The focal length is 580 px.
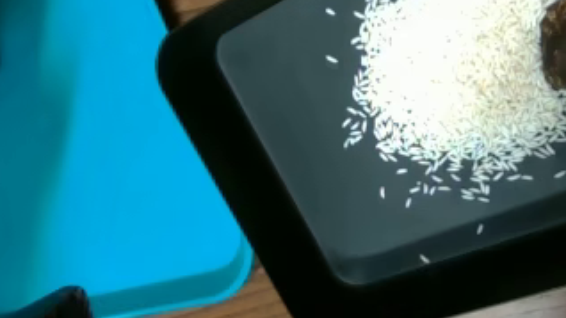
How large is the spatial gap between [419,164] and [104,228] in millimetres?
222

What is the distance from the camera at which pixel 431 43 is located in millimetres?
271

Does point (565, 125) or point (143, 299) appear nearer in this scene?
point (565, 125)

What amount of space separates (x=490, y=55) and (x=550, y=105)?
0.123 ft

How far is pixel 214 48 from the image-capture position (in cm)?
32.0

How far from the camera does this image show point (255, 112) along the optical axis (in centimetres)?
32.8

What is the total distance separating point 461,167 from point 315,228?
9.5cm

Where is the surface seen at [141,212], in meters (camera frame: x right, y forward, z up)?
(-0.088, 0.391, -0.033)

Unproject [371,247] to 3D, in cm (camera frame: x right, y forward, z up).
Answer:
(5.1, 33.1, -5.0)

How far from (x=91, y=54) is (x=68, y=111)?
45 mm

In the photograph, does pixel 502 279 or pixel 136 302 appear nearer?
pixel 502 279

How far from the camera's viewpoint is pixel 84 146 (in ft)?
1.28

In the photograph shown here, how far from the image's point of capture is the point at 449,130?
0.28 meters

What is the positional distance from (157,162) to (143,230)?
5.2 centimetres

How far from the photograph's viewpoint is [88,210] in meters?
0.41

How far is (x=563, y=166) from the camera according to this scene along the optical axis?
0.879 feet

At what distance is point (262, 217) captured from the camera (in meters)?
0.32

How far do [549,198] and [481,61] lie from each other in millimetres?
78

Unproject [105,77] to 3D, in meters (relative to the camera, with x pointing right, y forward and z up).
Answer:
(-0.105, 0.364, 0.050)

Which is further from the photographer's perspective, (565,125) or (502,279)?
(502,279)

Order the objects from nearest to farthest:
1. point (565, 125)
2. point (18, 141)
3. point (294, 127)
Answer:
1. point (565, 125)
2. point (294, 127)
3. point (18, 141)

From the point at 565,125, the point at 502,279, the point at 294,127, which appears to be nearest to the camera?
the point at 565,125

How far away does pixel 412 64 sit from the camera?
0.917ft
